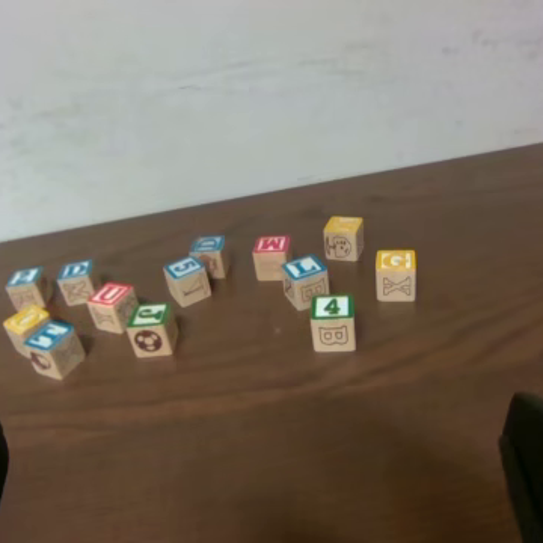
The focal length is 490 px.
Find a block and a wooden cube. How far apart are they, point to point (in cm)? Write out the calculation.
Block: pixel (334, 309), depth ~ 34.6 cm
Wooden cube: pixel (344, 227), depth ~ 44.7 cm
Gap in the image plane ~ 7.3 cm
Depth gap = 44.7 - 34.6 = 10.1 cm
Straight-line distance = sqrt(gap in the image plane**2 + depth gap**2) = sqrt(7.3**2 + 10.1**2) = 12.5 cm
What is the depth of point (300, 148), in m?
0.59
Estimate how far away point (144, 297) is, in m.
0.46
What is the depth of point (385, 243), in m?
0.47
